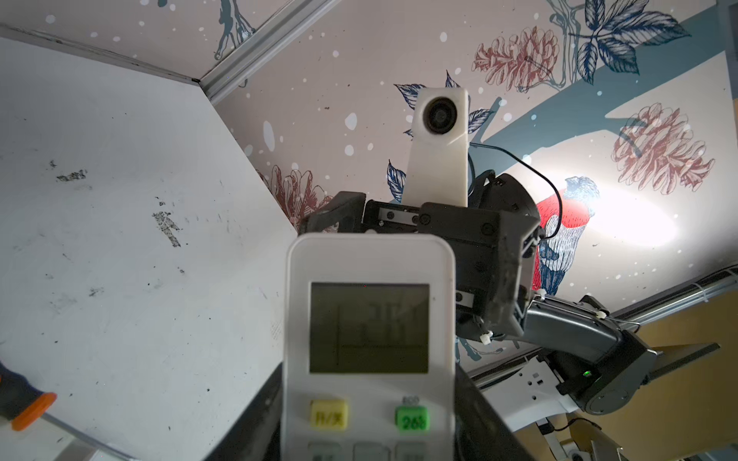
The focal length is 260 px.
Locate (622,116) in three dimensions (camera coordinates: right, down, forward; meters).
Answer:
(0.551, -0.218, 0.557)

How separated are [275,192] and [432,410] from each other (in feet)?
2.18

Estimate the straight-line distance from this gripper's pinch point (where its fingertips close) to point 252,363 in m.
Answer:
0.31

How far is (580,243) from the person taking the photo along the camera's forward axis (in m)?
0.65

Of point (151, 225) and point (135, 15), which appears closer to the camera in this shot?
point (151, 225)

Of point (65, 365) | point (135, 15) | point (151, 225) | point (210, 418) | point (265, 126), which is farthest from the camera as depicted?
point (265, 126)

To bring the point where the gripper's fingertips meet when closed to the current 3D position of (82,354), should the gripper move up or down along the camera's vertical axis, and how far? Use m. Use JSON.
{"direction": "down", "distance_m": 0.044}

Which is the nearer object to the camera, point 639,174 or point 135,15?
point 135,15

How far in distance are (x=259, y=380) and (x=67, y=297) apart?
209mm

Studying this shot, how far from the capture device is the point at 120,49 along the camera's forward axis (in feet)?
1.30

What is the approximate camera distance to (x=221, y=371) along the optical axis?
29.5 cm

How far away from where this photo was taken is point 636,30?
20.16 inches

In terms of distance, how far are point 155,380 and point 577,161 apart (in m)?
0.81

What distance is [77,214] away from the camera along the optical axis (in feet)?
0.79

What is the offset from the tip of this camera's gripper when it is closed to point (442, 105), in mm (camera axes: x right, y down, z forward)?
(52, -128, 84)

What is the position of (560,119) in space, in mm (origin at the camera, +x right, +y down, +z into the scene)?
(425, -216, 569)

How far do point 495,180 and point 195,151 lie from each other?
0.45 meters

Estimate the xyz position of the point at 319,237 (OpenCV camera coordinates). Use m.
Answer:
(-0.015, 0.004, 0.080)

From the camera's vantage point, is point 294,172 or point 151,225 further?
point 294,172

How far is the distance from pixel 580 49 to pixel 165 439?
85.1 cm

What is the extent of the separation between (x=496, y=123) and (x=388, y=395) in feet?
2.09

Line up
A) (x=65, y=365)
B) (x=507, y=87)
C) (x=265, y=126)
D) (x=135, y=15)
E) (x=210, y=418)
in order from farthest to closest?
(x=265, y=126) > (x=507, y=87) > (x=135, y=15) > (x=210, y=418) > (x=65, y=365)

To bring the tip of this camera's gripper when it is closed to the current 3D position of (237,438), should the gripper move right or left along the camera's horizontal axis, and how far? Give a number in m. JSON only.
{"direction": "left", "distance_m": 0.026}

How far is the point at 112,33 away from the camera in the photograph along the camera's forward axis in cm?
36.8

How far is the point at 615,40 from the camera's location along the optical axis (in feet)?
1.71

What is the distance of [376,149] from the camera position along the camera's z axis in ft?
2.04

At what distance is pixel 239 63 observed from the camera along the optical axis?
0.57 metres
